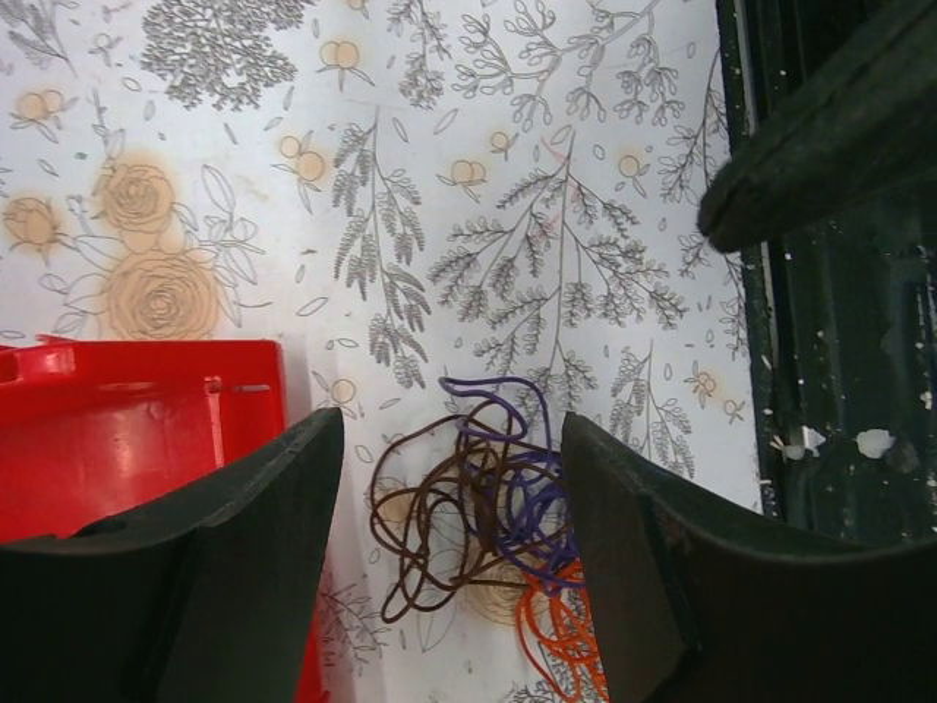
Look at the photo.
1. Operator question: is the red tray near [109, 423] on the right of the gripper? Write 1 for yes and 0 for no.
0
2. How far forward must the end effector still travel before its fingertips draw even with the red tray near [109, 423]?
0.034 metres
